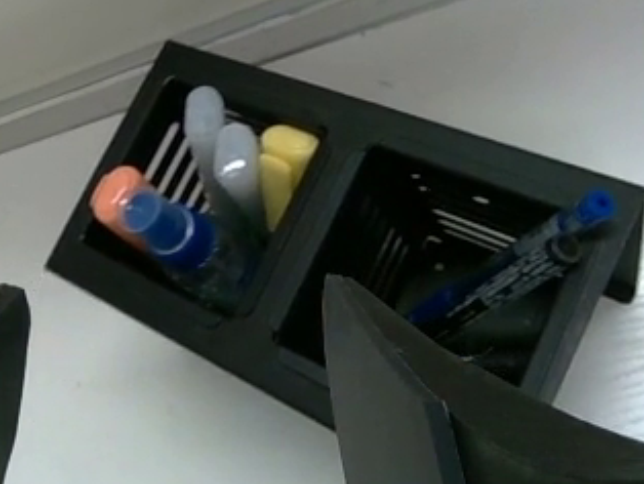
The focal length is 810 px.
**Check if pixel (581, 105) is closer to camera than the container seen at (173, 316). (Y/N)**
N

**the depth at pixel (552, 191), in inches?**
10.1

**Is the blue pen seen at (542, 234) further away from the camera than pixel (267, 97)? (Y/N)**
N

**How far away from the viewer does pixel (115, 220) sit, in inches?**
11.4

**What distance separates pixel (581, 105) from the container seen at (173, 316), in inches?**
9.0

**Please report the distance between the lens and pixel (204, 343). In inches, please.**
10.9

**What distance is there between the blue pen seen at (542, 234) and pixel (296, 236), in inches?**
3.1

